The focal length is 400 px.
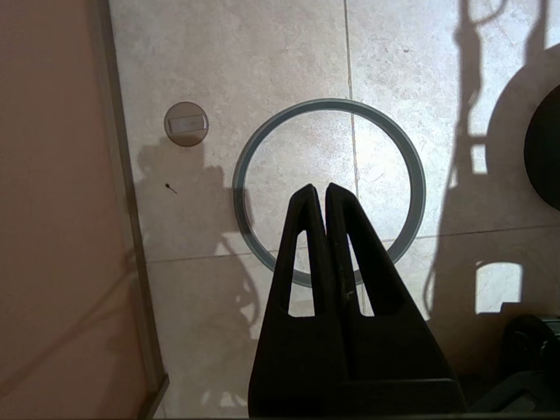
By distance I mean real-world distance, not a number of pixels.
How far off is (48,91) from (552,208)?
2.095ft

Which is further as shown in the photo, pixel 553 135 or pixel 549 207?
pixel 549 207

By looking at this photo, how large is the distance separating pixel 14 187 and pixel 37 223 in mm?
38

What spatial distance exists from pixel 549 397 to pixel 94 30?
2.081 feet

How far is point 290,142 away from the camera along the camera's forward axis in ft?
1.774

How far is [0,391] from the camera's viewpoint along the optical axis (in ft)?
0.913

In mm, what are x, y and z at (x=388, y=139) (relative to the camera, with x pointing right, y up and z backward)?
(146, 95, -541)

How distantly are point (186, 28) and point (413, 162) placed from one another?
1.142 ft

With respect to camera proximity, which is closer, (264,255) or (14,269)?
(14,269)

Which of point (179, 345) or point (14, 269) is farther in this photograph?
point (179, 345)

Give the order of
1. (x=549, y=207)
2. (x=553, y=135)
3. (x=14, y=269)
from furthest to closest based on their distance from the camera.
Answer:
(x=549, y=207)
(x=553, y=135)
(x=14, y=269)

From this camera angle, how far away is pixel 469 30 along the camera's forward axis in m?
0.523

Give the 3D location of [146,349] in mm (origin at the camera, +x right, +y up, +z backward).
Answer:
(-183, -191, -541)

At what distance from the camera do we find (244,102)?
53.3 centimetres

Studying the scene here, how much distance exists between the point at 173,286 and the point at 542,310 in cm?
54.1

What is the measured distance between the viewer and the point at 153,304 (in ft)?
1.876

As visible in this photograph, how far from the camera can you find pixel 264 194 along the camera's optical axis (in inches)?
21.68

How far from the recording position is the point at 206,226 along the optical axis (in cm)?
55.6

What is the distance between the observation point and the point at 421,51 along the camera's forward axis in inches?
20.71

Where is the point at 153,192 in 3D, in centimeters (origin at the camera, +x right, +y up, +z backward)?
(-17.4, 2.4, -54.8)

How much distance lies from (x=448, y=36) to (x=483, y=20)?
51 mm

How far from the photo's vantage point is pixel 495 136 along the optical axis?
54.2 centimetres

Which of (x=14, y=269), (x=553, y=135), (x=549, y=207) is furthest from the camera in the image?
(x=549, y=207)
